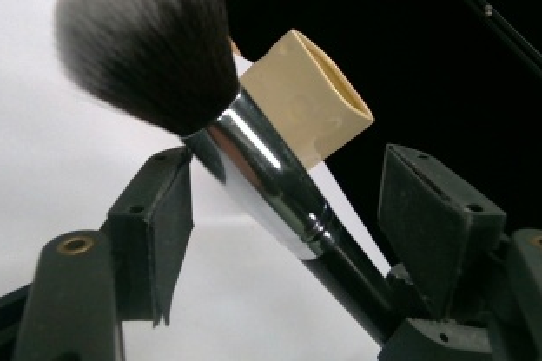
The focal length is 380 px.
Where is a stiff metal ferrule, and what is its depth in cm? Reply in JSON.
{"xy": [238, 148], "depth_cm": 8.0}
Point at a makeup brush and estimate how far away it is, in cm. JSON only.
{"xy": [139, 18], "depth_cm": 6.5}
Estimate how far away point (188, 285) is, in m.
0.203
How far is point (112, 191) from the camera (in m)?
0.203
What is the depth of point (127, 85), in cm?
6.9
